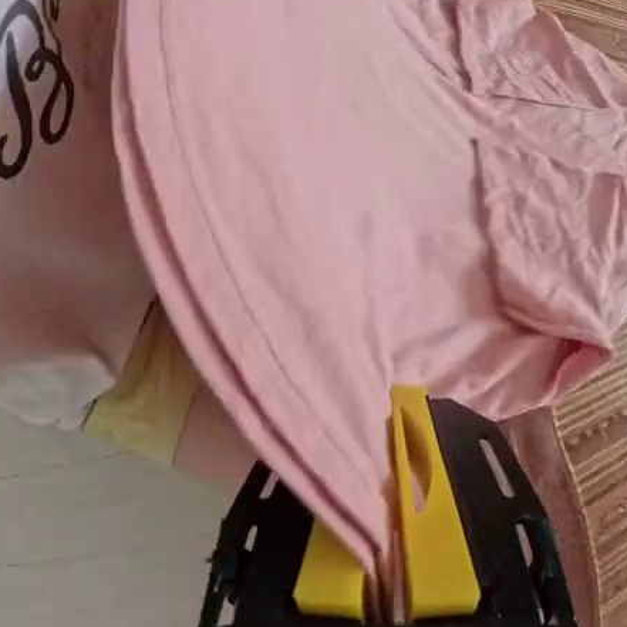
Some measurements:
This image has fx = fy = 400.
Comparing how far the spot at pixel (600, 546) and the spot at pixel (623, 393) are from the camera, the nearer is the spot at pixel (600, 546).
The distance between the lens and the spot at pixel (565, 533) is 12 inches.
The range from the camera to the spot at pixel (570, 465) is 13 inches.
A straight line from the spot at pixel (623, 393) to the spot at pixel (540, 431) would be 5 inches long.
Looking through the camera, the spot at pixel (622, 593) is about 12 inches away.
